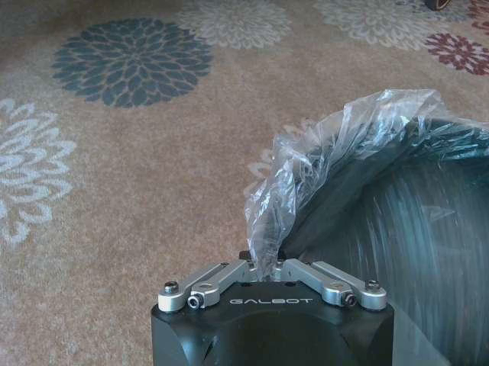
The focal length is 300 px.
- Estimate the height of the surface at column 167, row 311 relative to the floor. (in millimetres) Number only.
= 316
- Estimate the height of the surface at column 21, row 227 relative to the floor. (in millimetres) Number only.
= 0
